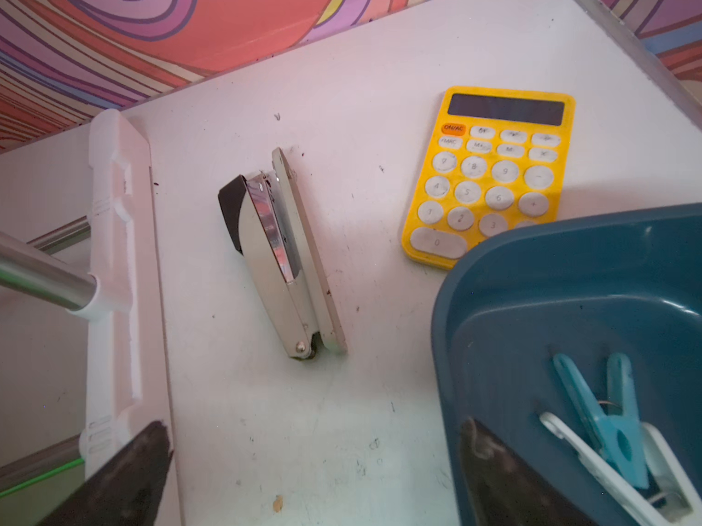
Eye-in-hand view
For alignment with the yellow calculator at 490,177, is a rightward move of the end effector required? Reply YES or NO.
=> YES.
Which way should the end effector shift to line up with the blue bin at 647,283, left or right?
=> Right.
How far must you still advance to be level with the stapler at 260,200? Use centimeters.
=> 16.6 centimeters.
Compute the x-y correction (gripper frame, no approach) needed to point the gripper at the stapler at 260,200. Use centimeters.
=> Left: 4.1 centimeters, up: 2.2 centimeters.
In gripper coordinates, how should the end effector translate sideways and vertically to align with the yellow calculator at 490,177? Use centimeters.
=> Right: 12.1 centimeters, up: 4.2 centimeters.
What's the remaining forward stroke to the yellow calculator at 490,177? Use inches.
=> 6.0 inches.
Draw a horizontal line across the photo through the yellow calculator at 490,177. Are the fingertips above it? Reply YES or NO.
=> NO.
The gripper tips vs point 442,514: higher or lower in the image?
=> Higher.
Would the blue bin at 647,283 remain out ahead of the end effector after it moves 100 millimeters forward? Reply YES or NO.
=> NO.
